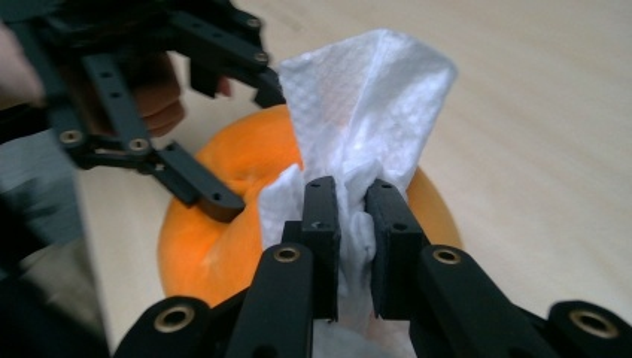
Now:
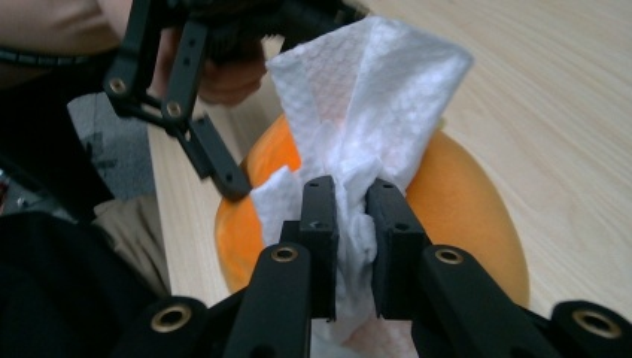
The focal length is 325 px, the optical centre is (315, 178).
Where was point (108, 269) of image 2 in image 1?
[41, 323]
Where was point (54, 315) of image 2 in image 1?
out of view
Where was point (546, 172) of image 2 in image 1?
[464, 159]
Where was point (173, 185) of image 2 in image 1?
[106, 220]
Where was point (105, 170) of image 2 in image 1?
[42, 219]
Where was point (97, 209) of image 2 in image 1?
[27, 260]
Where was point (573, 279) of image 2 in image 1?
[496, 252]
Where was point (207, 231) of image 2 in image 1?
[146, 262]
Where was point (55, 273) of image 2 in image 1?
out of view
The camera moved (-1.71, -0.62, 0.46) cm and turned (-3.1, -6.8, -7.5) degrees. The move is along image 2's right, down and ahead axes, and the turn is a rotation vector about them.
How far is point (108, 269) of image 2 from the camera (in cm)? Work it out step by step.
Same point in image 1: (41, 323)
Lens distortion: small
With the camera's turn undone = (41, 323) rotated by (3.1, 6.8, 7.5) degrees = (92, 261)
Shift in x = 92 - 108 = -16 px
Pixels from centre = 92 - 315 = -223 px
Depth = (focal length * move right - pixels from centre * move ahead) / shift = (325 * (-1.71) - (-223) * 0.46) / (-16) = (-555.75 - (-102.58)) / (-16) = -453.17 / (-16) = 28.3 cm
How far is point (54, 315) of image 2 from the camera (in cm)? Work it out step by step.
Same point in image 1: out of view, so can't triangulate
Depth by eye ~ 23.7 cm
